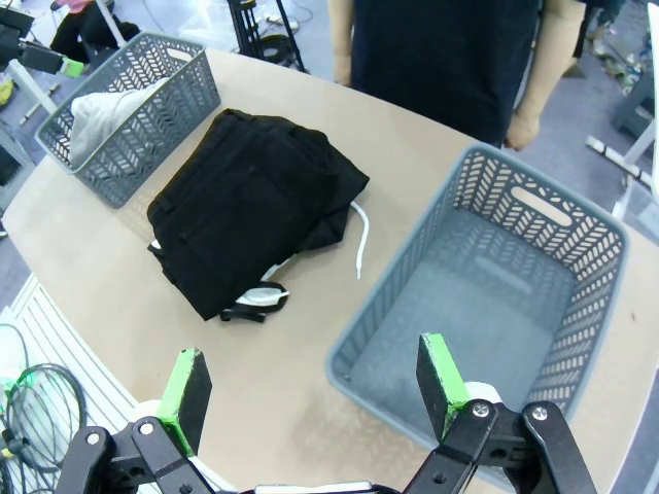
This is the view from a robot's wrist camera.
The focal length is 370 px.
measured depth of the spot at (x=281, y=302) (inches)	18.0
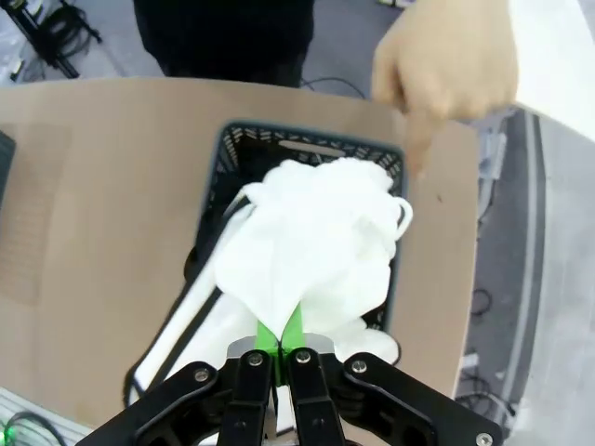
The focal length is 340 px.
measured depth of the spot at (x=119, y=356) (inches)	17.4
